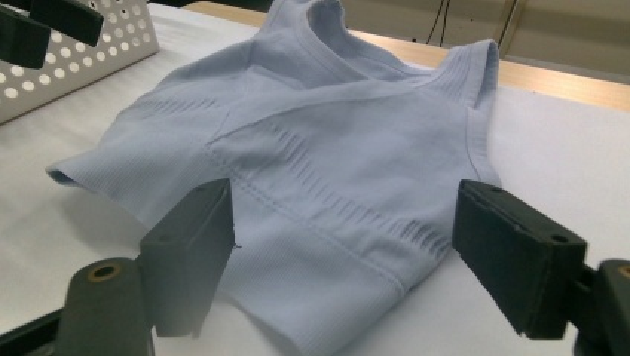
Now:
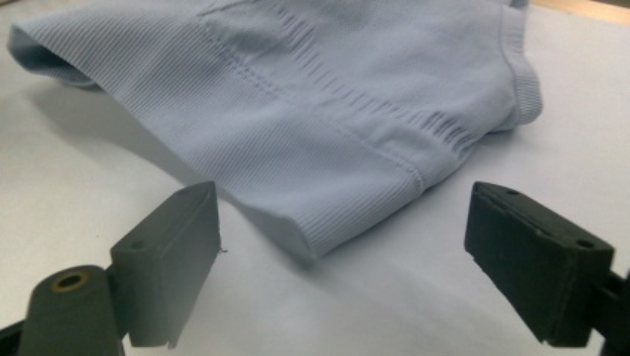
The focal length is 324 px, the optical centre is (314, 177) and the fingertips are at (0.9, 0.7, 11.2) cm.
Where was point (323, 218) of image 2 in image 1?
[317, 334]
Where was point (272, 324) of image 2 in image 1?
out of view
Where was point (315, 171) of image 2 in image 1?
[310, 281]
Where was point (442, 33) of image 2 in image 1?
[416, 139]
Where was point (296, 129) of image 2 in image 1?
[293, 243]
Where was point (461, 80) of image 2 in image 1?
[434, 184]
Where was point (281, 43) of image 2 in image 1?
[278, 157]
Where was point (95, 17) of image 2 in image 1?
[123, 156]
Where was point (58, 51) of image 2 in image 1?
[92, 186]
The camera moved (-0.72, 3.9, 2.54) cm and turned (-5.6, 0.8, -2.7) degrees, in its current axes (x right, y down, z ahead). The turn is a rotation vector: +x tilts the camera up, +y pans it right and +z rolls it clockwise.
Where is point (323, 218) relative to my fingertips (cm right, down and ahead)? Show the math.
In image 1: (317, 334)
Lens distortion: small
Without the rotation = (317, 334) rotated by (5.6, -0.8, 2.7) degrees = (306, 296)
Disparity in y = 296 − 218 = 78 px
Pixels from centre = 296 − 177 = 119 px
Depth = (focal length × move down − pixels from centre × move ahead) ÷ disparity = (324 × 3.9 − 119 × 2.54) ÷ 78 = (1263.6 − 302.26) ÷ 78 = 961.34 ÷ 78 = 12.3 cm
Right of the camera = (x − centre x) × depth ÷ focal length = (323 − 314) × 12.3 ÷ 324 = 0.3 cm
Down from the camera = (y − centre y) × depth ÷ focal length = (218 − 177) × 12.3 ÷ 324 = 1.6 cm
From the fingertips = (right, down, depth) − fingertips = (0.3, 1.6, 12.3) − (0.9, 0.7, 11.2) = (-0.6, 0.9, 1.1) cm
Would the fingertips close on that exact spot? maybe
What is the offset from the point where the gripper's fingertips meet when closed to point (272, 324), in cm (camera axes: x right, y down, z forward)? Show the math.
In image 1: out of view, so can't triangulate
Estimated depth ≈ 11.8 cm
Right of the camera = (x − centre x) × depth ÷ focal length = (272 − 314) × 11.8 ÷ 324 = -1.5 cm
Down from the camera = (y − centre y) × depth ÷ focal length = (324 − 177) × 11.8 ÷ 324 = 5.4 cm
From the fingertips = (right, down, depth) − fingertips = (-1.5, 5.4, 11.8) − (0.9, 0.7, 11.2) = (-2.4, 4.7, 0.6) cm
Would the fingertips close on that exact spot? no
